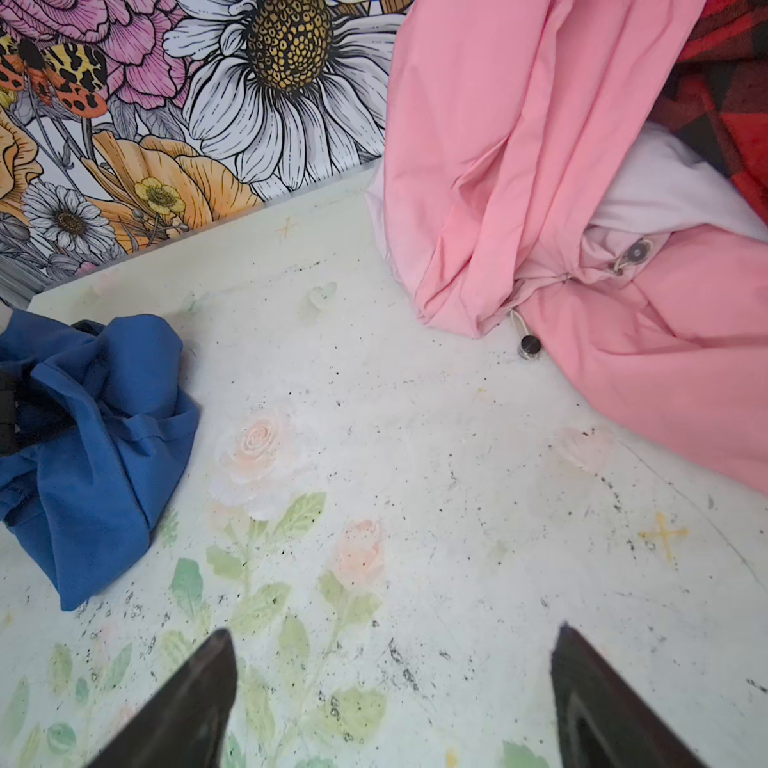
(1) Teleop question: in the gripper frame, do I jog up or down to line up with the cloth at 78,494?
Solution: down
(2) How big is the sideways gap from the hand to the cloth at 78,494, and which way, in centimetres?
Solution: 27.3 cm to the left
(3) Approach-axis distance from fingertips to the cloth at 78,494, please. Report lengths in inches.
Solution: 9.7 in
